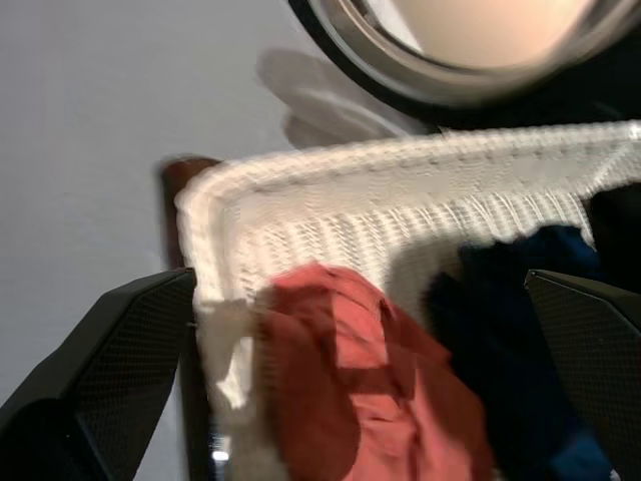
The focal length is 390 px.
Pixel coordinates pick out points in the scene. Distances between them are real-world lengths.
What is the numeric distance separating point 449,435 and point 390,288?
0.358 feet

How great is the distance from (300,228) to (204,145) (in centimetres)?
11.8

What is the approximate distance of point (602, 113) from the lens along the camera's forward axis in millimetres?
378

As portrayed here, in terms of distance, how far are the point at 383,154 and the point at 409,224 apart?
75 mm

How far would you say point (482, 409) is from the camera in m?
0.271

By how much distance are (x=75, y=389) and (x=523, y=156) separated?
1.105ft

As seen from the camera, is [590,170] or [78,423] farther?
[590,170]

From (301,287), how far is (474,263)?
0.134m

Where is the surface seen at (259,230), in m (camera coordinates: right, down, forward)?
(-0.043, -0.009, 0.284)

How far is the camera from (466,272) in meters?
0.311

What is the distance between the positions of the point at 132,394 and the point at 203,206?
0.568 feet

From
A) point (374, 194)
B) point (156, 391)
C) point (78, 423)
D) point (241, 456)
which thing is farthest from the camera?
point (374, 194)

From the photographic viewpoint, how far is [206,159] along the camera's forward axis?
1.039 ft

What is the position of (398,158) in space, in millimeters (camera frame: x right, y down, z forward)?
(54, -60, 278)

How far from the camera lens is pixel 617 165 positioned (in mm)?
361

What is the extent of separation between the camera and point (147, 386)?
0.269ft

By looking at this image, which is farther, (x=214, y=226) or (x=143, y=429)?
(x=214, y=226)

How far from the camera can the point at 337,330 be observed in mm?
248

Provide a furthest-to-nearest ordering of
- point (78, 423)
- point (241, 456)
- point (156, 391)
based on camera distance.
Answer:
point (241, 456) → point (156, 391) → point (78, 423)

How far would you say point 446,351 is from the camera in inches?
11.43

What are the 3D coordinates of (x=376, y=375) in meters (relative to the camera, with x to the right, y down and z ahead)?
(0.034, 0.080, 0.242)

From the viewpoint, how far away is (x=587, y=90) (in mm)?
364

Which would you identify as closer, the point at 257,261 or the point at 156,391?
the point at 156,391
